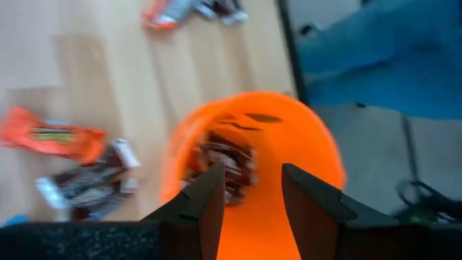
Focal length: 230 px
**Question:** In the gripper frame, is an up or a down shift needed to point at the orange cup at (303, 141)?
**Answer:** Down.

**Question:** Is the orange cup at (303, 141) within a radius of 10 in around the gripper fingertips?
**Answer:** Yes.

